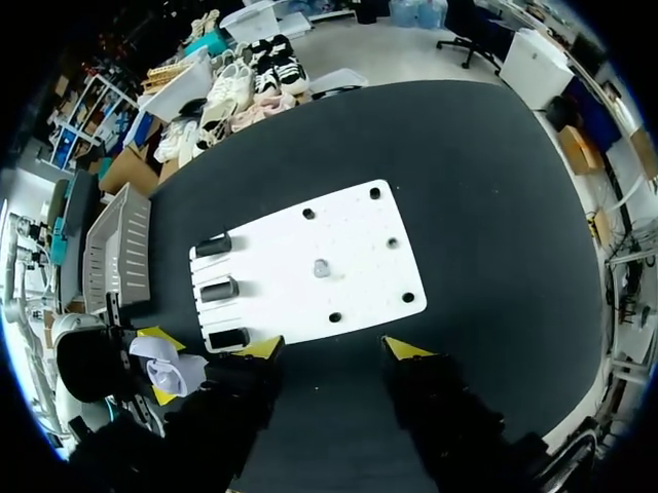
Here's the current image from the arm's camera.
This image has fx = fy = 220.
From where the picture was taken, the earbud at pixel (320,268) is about 0.208 m away.
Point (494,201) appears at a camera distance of 0.222 m.
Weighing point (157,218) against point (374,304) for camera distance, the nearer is point (374,304).
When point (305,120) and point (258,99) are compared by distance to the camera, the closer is point (305,120).
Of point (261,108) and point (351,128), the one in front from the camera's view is point (351,128).
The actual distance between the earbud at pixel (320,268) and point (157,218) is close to 0.374 m.
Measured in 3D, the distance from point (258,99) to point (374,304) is 0.780 m.
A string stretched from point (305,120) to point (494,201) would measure 0.298 m.
